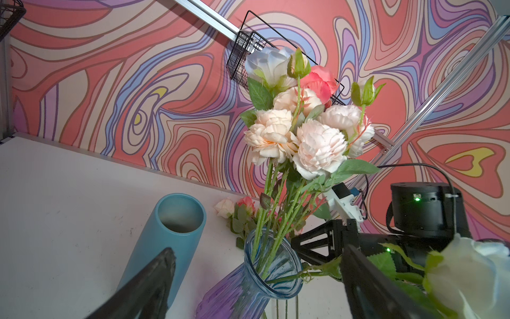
### Which side of the white flower @ x=319, y=157 is the inner side, facing the vase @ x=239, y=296, in the image, left or right?
Left.

### In a vertically flipped version of this photo, is the teal ceramic cylinder @ x=176, y=223 on the right or left?
Left.

### If this photo were turned upside down, which would then appear lower in it: the vase or the white flower @ x=319, y=157?
The white flower.

### Viewing this image upside down (turned, not mirrored), which side of the white flower @ x=319, y=157 is the teal ceramic cylinder @ x=176, y=223 on, right or left?
Right.

### Moving straight at a fixed speed, which of the white flower @ x=319, y=157 or the teal ceramic cylinder @ x=176, y=223 would take the camera fewer seconds to touch?
The white flower.

